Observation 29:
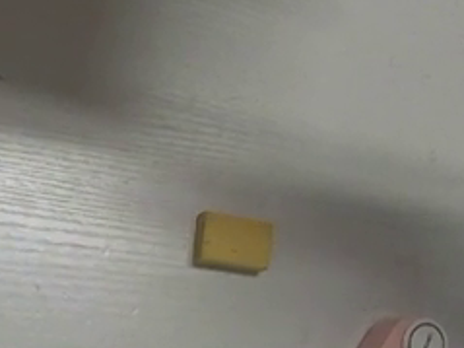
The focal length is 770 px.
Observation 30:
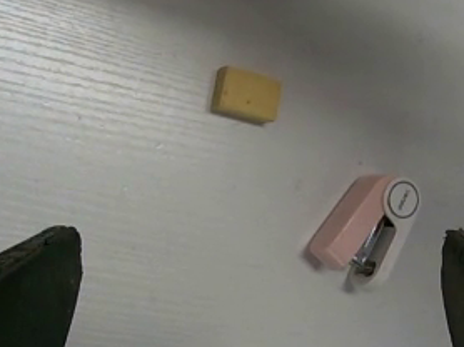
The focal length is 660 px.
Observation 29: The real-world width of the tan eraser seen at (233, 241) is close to 2.4 cm.
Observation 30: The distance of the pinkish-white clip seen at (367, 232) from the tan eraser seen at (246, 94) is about 10.0 cm.
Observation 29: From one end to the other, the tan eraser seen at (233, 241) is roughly 3.5 cm.
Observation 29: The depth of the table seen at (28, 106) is 31.1 cm.
